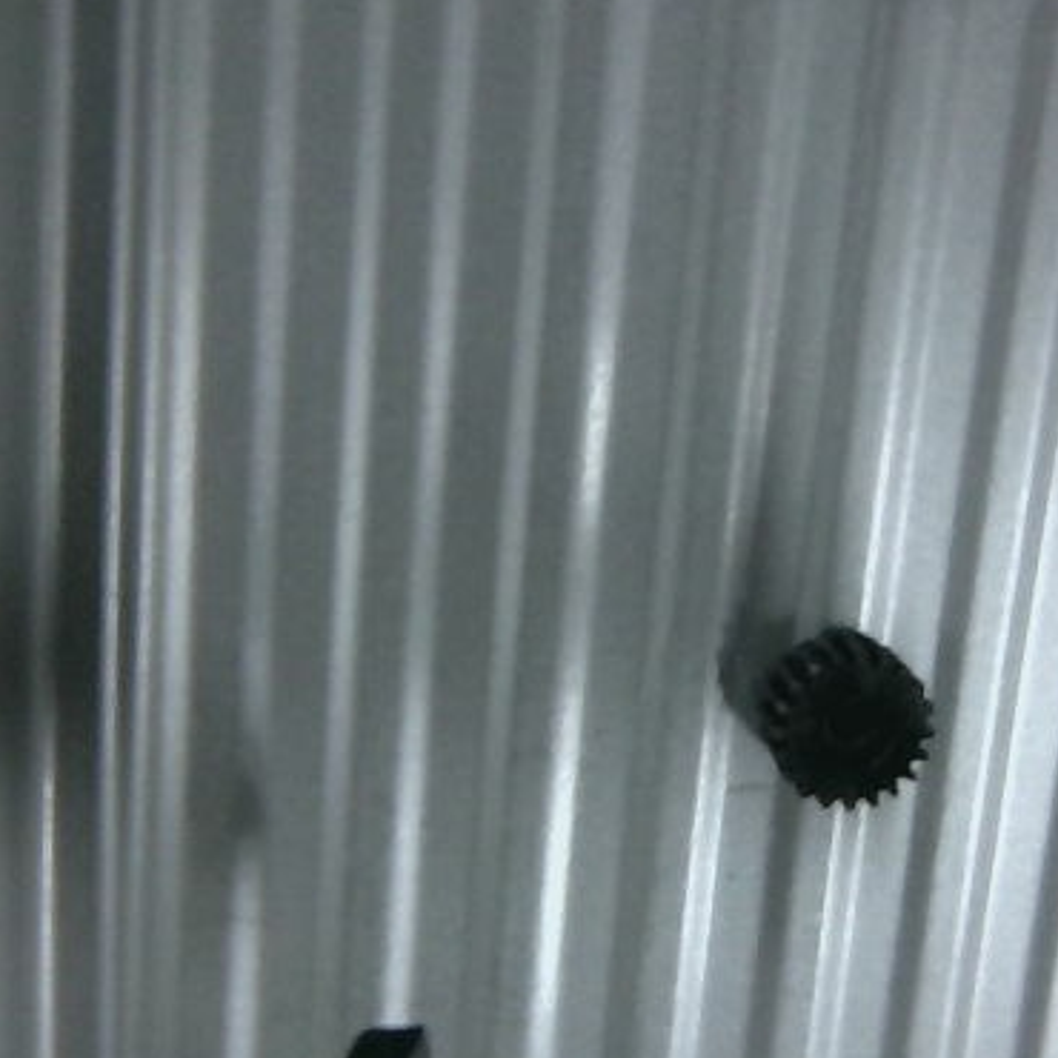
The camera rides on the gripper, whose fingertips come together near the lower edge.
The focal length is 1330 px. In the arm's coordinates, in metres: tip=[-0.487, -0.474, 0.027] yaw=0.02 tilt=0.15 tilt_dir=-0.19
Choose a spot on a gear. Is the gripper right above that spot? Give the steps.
Gear: pixel (842, 710)
Going straight down, the gripper lands at: (784, 948)
Error right in the image ~ 0.006 m
Error up in the image ~ 0.038 m
Image right, in the arm's axes = (cos(yaw), sin(yaw)) = (cos(0.02), sin(0.02)) = (1.000, 0.020)
Image up, in the arm's axes = (-sin(yaw), cos(yaw)) = (-0.020, 1.000)
Move = error right * image right + error up * image up = 0.006 * (1.000, 0.020) + 0.038 * (-0.020, 1.000) = (0.005, 0.038) m
Goal = tip + move = (-0.487, -0.474) + (0.005, 0.038) = (-0.482, -0.436) m
Length of the move = sqrt(0.005**2 + 0.038**2) = 0.038 m
Lined up (within 0.02 m)? 0.038 >= 0.02, so no
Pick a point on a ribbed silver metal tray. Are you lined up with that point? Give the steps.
Ribbed silver metal tray: pixel (490, 304)
Going straight down, the gripper lands at: (784, 948)
Error right in the image ~ -0.036 m
Error up in the image ~ 0.090 m
Image right, in the arm's axes = (cos(yaw), sin(yaw)) = (cos(0.02), sin(0.02)) = (1.000, 0.020)
Image up, in the arm's axes = (-sin(yaw), cos(yaw)) = (-0.020, 1.000)
Move = error right * image right + error up * image up = -0.036 * (1.000, 0.020) + 0.090 * (-0.020, 1.000) = (-0.038, 0.089) m
Goal = tip + move = (-0.487, -0.474) + (-0.038, 0.089) = (-0.525, -0.385) m
Length of the move = sqrt((-0.038)**2 + 0.089**2) = 0.097 m
Lined up (within 0.02 m)? 0.097 >= 0.02, so no
